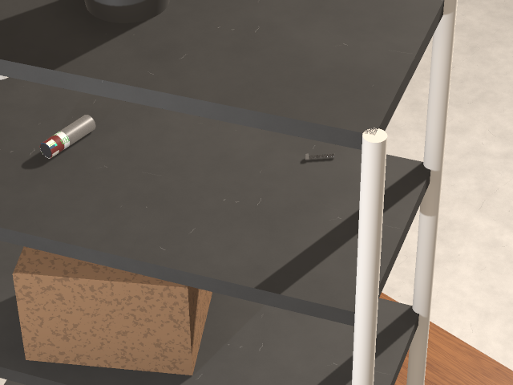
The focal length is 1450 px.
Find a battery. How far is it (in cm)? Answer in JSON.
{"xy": [67, 136], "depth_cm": 116.4}
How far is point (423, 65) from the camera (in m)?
3.75
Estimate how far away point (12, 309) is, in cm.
125.2
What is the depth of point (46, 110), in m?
1.21
